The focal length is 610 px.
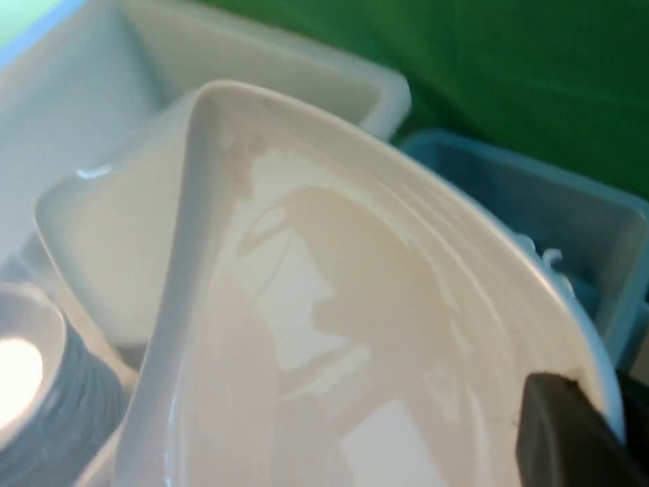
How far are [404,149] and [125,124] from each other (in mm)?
375

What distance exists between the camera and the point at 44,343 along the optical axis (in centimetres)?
45.4

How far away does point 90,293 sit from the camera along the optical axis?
555 millimetres

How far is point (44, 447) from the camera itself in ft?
1.41

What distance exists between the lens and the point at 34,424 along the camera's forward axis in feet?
1.37

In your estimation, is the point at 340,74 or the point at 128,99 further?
the point at 128,99

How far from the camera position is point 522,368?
0.420 feet

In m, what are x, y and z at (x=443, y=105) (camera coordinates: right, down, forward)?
(0.105, -0.121, 0.539)

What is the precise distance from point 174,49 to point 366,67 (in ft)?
0.83

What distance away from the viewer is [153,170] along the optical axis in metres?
0.64

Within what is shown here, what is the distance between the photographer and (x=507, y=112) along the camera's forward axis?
500mm

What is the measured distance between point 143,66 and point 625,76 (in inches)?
21.17

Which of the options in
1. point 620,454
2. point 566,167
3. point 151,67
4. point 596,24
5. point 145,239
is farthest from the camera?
point 151,67

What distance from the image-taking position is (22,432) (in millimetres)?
414

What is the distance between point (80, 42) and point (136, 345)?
356 millimetres

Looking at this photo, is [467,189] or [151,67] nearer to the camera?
[467,189]

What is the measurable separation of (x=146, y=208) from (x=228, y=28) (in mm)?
194

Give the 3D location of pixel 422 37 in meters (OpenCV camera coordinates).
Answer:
(0.080, -0.167, 0.499)

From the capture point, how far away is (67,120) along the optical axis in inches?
27.36

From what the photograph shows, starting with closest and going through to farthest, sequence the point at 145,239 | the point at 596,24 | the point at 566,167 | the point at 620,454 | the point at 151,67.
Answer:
1. the point at 620,454
2. the point at 596,24
3. the point at 566,167
4. the point at 145,239
5. the point at 151,67

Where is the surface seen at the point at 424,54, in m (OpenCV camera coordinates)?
(0.083, -0.157, 0.511)

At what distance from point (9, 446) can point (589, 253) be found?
466mm
